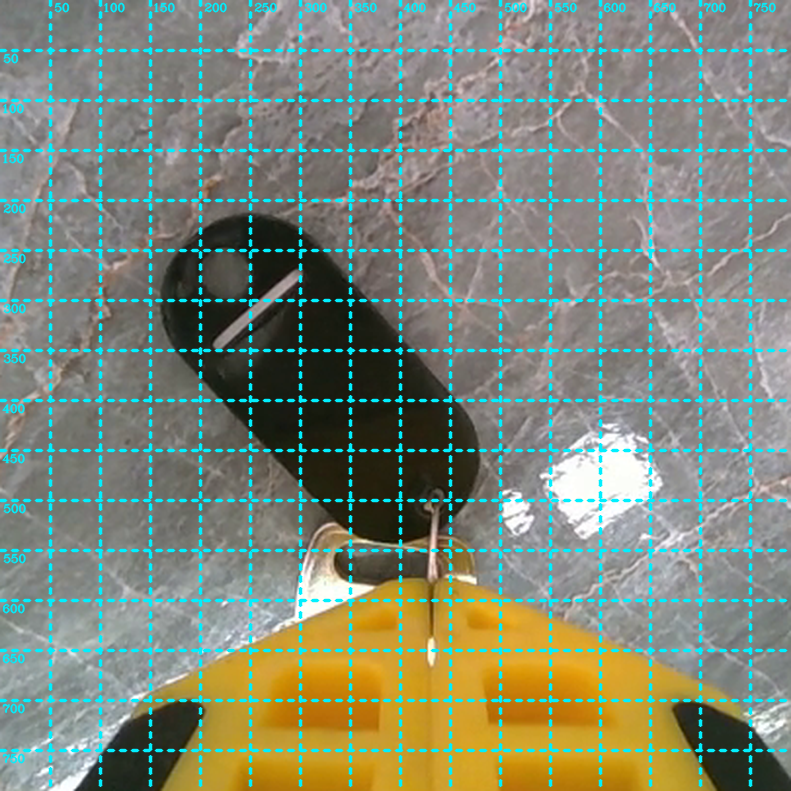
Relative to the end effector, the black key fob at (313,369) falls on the left.
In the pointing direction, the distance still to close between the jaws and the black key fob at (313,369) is 0.016m.
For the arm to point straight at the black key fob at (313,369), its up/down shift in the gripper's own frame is 0.026m up.
